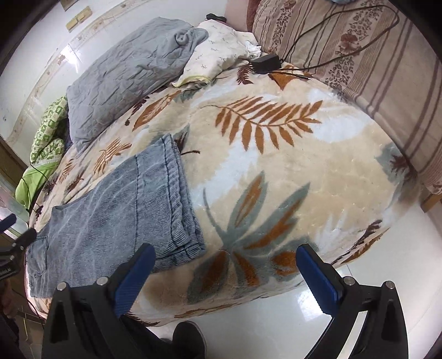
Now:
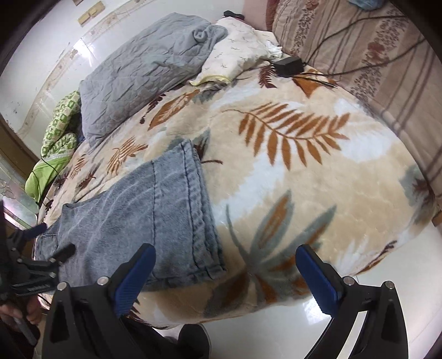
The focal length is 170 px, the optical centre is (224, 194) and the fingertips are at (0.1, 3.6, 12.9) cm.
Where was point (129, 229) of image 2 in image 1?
[114, 220]
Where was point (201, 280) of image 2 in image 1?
[181, 261]
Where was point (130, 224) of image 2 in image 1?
[115, 215]
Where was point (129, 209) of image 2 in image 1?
[114, 201]
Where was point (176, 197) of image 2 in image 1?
[157, 185]
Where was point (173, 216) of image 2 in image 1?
[154, 202]
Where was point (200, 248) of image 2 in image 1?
[178, 226]
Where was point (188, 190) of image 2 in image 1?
[167, 178]
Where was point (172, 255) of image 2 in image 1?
[153, 237]
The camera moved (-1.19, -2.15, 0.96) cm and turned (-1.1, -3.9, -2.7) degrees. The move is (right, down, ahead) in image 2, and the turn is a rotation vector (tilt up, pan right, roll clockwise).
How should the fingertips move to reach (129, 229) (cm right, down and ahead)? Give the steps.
In image 1: (114, 220)
Lens distortion: too large to triangulate
Depth by eye ≈ 19.0 cm
Right of the camera ≈ -12.1 cm
Down from the camera ≈ 4.5 cm
Offset = (right, down, depth) - fingertips = (-12.1, 4.5, 19.0) - (0.1, 3.6, 12.9) = (-12.2, 0.9, 6.1) cm
Between the fingers? no
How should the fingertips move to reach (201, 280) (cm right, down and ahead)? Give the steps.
In image 1: (181, 261)
Lens distortion: too large to triangulate
Depth by eye ≈ 14.6 cm
Right of the camera ≈ -2.1 cm
Down from the camera ≈ 8.2 cm
Offset = (right, down, depth) - fingertips = (-2.1, 8.2, 14.6) - (0.1, 3.6, 12.9) = (-2.2, 4.6, 1.7) cm
Between the fingers? no
